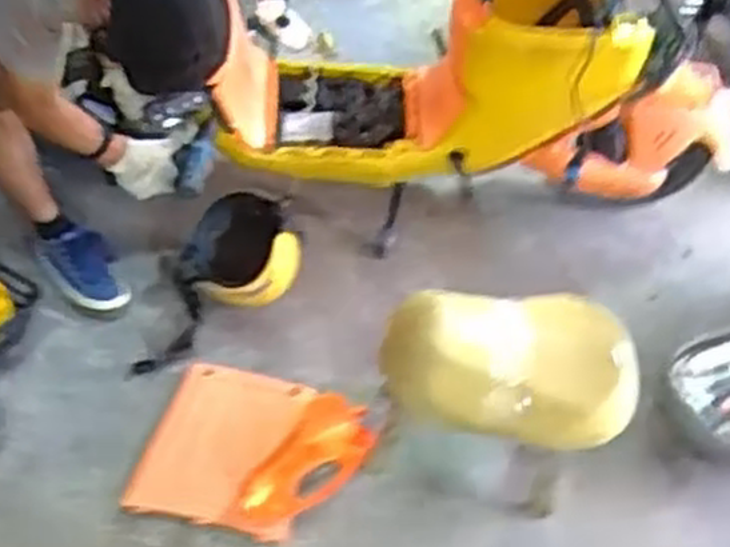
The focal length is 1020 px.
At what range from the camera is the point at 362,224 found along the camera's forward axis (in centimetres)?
219.7

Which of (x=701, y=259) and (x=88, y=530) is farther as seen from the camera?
(x=701, y=259)

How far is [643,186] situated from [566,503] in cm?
74.7

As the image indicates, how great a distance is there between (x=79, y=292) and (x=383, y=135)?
2.275 ft

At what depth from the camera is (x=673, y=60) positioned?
1994 millimetres

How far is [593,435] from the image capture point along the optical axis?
1589 millimetres

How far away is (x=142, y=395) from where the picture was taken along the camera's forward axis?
186.5 centimetres

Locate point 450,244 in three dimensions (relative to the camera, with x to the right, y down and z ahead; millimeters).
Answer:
(179, -60, 2138)

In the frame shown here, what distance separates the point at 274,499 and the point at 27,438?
0.454 metres

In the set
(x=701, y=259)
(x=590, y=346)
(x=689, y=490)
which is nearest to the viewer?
(x=590, y=346)

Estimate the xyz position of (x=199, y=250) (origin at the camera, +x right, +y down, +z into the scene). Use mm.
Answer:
(-330, -47, 2027)

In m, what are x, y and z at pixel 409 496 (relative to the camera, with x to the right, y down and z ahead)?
(0.076, 0.388, 1.764)

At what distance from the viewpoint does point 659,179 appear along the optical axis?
7.187 feet

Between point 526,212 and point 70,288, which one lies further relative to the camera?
point 526,212

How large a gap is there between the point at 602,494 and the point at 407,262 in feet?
1.999

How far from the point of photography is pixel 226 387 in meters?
1.859

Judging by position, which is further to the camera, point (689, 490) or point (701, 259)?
point (701, 259)

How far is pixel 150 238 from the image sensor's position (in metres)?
2.209

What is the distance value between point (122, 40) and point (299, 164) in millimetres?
680

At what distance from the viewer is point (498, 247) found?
251.3 cm

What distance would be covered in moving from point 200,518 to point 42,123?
2.301ft

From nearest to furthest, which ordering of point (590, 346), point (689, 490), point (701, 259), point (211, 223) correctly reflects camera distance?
point (590, 346), point (689, 490), point (211, 223), point (701, 259)

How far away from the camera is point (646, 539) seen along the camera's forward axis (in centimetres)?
176.8
